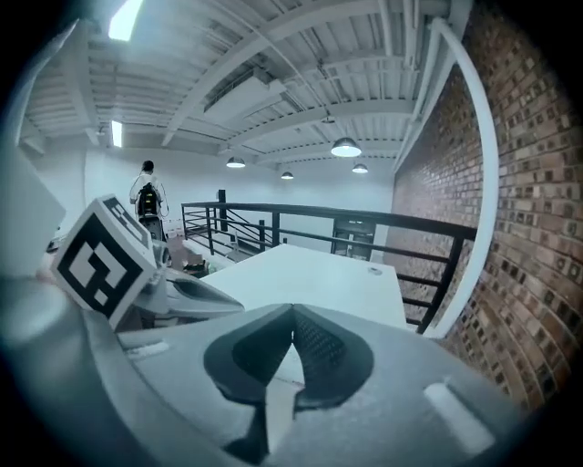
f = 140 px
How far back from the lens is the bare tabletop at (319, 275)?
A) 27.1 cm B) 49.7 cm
B
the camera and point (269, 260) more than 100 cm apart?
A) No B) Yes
A
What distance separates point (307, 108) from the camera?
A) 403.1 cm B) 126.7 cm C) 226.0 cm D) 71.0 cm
C
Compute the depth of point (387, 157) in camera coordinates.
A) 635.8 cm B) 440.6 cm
B
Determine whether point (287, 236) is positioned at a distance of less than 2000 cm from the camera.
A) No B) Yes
B
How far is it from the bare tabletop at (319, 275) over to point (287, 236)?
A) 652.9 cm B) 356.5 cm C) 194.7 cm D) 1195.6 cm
A
